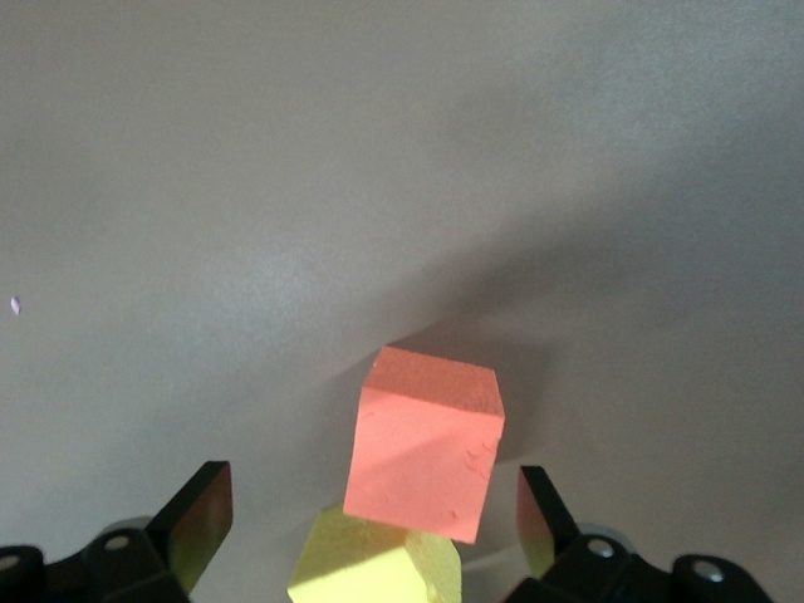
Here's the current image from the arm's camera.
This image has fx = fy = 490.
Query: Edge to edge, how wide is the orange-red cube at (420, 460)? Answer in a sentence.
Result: The orange-red cube at (420, 460) measures 60 mm across.
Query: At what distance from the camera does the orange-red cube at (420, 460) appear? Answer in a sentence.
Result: The distance from the camera to the orange-red cube at (420, 460) is 205 mm.
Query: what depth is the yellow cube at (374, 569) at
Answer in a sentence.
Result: The camera sees the yellow cube at (374, 569) at a depth of 219 mm.
